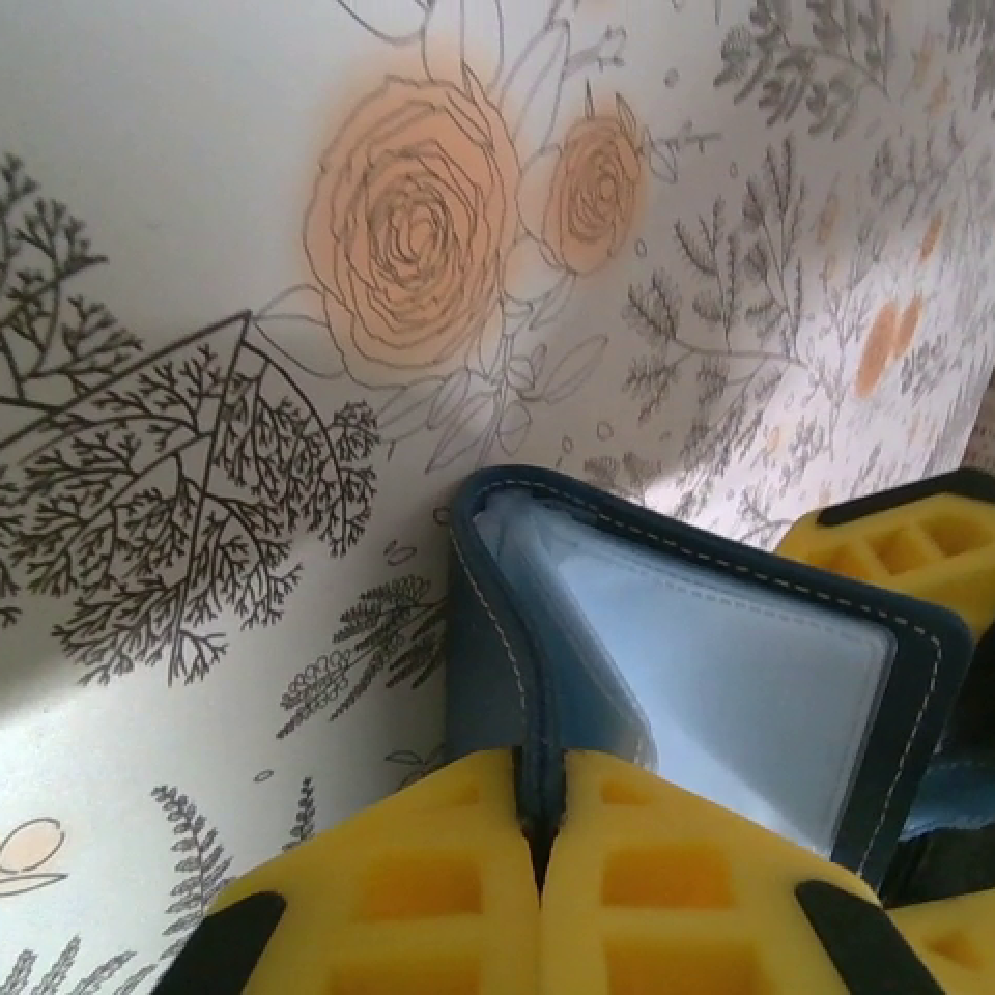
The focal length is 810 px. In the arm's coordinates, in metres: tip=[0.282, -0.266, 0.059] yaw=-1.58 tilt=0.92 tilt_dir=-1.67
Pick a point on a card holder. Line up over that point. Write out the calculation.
Card holder: pixel (776, 685)
Where the gripper would land: (292, 643)
Error right in the picture ≈ 0.045 m
Error up in the picture ≈ -0.010 m
Picture right, in the arm's axes = (cos(yaw), sin(yaw)) = (cos(-1.58), sin(-1.58)) = (-0.009, -1.000)
Picture up, in the arm's axes = (-sin(yaw), cos(yaw)) = (1.000, -0.009)
Move = error right × picture right + error up × picture up = 0.045 × (-0.009, -1.000) + (-0.010) × (1.000, -0.009) = (-0.010, -0.045) m
Target = tip + move = (0.282, -0.266) + (-0.010, -0.045) = (0.272, -0.311) m
Length of the move = √((-0.010)² + (-0.045)²) = 0.046 m
Lined up to begin with (within 0.02 m)? 0.046 ≥ 0.02, so no
